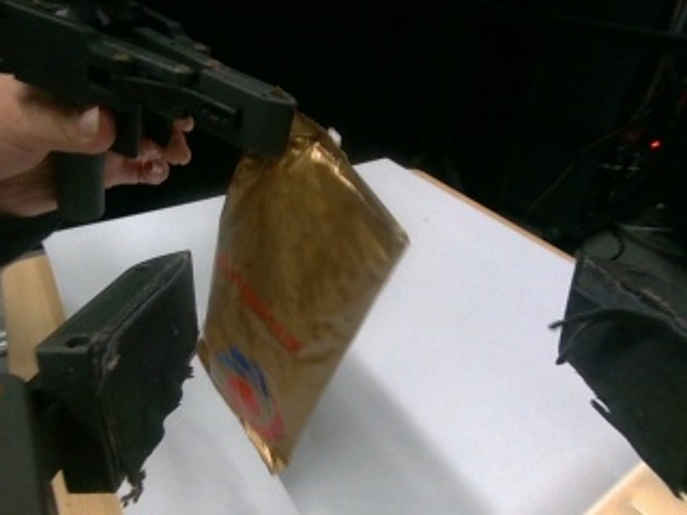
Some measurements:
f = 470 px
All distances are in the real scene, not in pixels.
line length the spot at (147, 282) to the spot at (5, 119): 17.6 cm
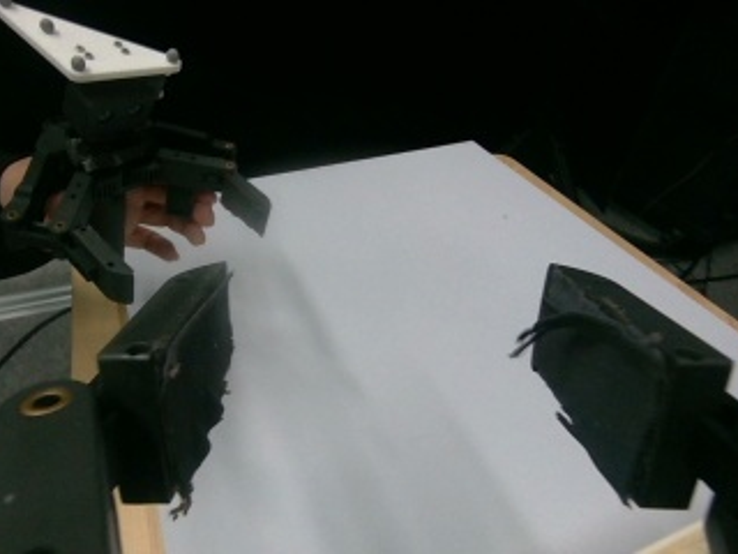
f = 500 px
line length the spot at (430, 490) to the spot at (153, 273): 32.0 cm
